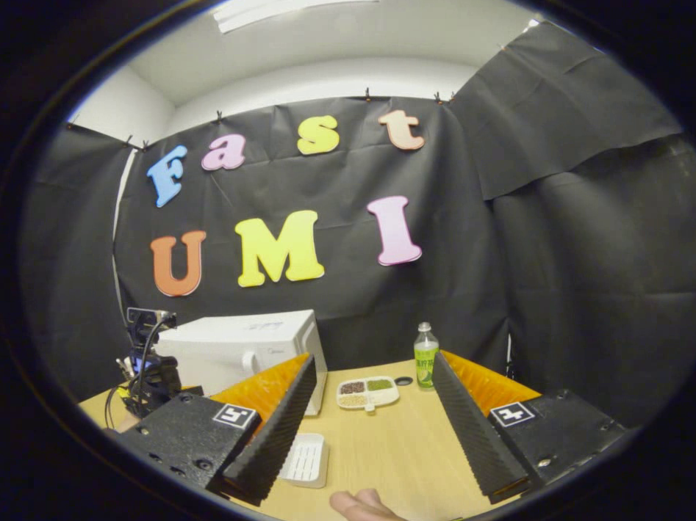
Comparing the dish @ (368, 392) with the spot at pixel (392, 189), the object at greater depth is the spot at pixel (392, 189).
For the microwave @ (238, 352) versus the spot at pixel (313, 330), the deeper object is the spot at pixel (313, 330).
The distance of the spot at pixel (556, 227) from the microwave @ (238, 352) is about 92.8 cm.
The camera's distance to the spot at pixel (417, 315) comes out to 82.4 cm.
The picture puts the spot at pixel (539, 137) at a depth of 46.4 cm.
